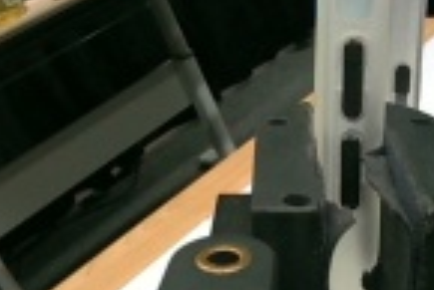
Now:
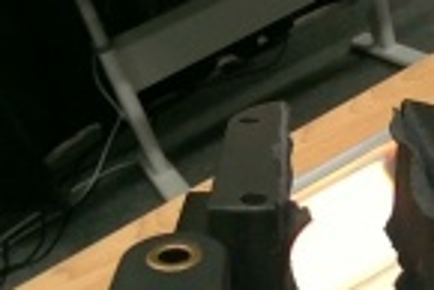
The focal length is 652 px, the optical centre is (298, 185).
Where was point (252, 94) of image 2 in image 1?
[114, 222]
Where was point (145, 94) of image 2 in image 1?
[1, 243]
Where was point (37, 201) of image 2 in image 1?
out of view
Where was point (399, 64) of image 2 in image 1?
hidden
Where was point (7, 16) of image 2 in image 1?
out of view
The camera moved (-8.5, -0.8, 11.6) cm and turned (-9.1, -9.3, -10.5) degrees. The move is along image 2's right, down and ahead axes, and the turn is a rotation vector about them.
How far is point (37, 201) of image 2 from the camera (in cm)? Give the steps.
In image 1: out of view, so can't triangulate
Depth ≈ 144.8 cm
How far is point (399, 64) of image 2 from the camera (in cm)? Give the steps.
In image 1: hidden, so can't triangulate
Depth ≈ 173.7 cm
